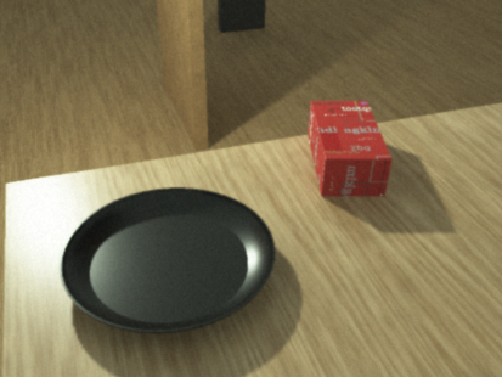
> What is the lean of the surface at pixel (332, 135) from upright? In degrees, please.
90°
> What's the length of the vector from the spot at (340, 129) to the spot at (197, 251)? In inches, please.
9.3 inches
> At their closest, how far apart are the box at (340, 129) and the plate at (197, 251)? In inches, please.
3.8 inches
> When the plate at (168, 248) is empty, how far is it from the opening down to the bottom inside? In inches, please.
0.7 inches
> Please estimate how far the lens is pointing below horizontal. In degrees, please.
35°
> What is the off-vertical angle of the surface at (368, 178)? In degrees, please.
0°
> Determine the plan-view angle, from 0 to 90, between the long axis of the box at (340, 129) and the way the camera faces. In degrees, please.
2°
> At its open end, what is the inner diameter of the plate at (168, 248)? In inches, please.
7.8 inches
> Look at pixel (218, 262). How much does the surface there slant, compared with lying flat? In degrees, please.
0°
